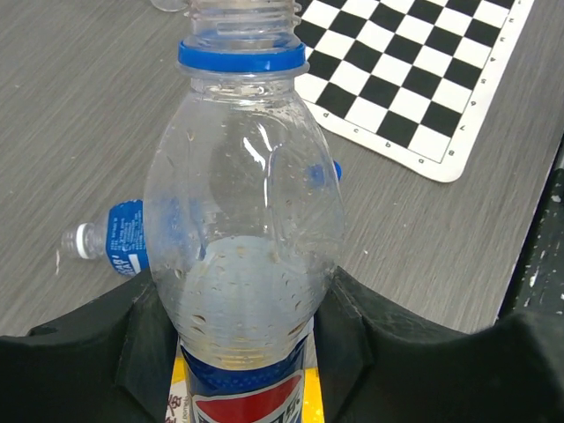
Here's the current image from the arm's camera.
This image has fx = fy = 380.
Prompt: If you measured straight from point (112, 238) to point (205, 373) with a ruler, what would you get in inches? Don't use digits.
Response: nine inches

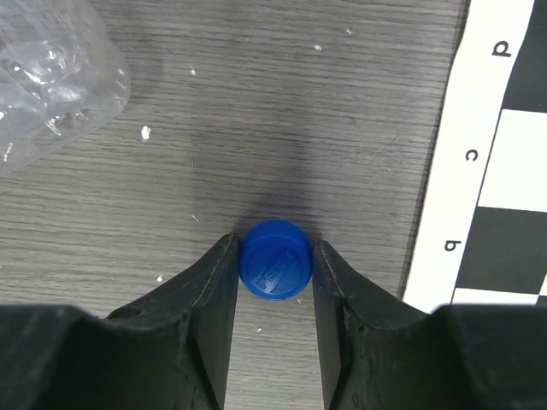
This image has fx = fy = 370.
Prompt: If you measured straight from point (306, 260) to point (434, 31) with a ruler, what would you get in inches? Don't use digits.
Response: four inches

